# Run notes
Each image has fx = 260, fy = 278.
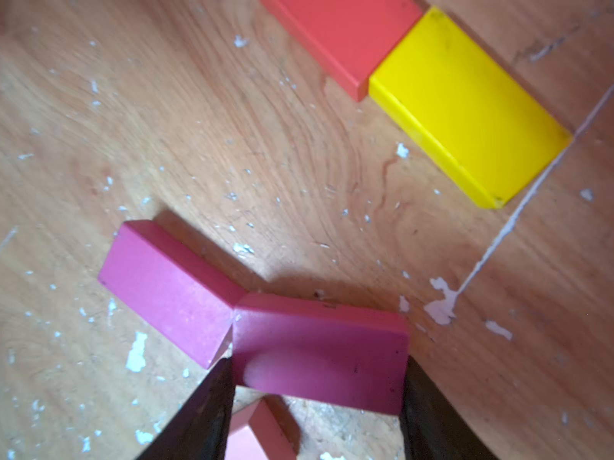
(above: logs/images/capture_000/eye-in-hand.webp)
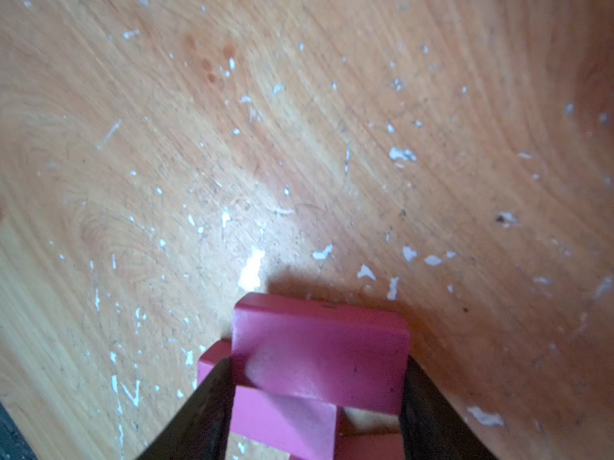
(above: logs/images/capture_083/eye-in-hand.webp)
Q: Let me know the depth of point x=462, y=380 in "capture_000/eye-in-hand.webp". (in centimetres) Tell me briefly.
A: Estimated at 9.9 cm.
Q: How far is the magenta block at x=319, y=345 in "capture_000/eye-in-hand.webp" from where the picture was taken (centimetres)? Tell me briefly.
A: Close to 8.6 cm.
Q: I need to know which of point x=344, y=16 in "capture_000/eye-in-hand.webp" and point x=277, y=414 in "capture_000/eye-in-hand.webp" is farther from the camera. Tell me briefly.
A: Point x=277, y=414 in "capture_000/eye-in-hand.webp", by depth.
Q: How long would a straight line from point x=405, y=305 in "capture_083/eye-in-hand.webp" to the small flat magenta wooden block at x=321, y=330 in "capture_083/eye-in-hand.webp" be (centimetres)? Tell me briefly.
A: It's about 3.5 cm.
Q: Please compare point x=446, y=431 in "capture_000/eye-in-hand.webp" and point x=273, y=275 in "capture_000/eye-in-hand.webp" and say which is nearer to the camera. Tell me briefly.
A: Looks like point x=446, y=431 in "capture_000/eye-in-hand.webp".
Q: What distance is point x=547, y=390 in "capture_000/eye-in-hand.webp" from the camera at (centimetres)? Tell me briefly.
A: The depth is 9.2 cm.
